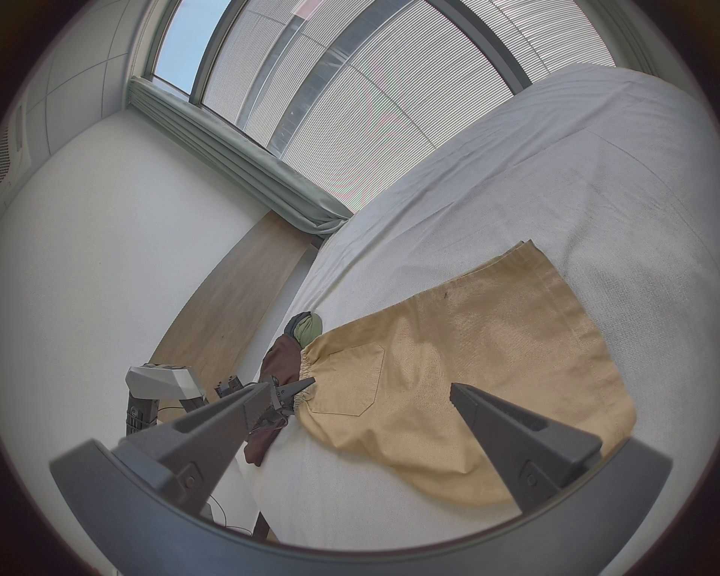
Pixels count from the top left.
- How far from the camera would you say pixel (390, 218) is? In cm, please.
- The depth is 67 cm.
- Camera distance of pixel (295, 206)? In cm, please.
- It's roughly 124 cm from the lens.
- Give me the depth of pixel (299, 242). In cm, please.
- Looks like 135 cm.
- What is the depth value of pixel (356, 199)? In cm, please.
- The depth is 130 cm.
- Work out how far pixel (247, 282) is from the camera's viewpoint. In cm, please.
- About 102 cm from the camera.
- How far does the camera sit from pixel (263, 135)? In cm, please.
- Roughly 102 cm.
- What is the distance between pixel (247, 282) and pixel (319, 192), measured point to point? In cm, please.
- roughly 75 cm
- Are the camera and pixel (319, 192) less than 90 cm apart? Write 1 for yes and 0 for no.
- 0
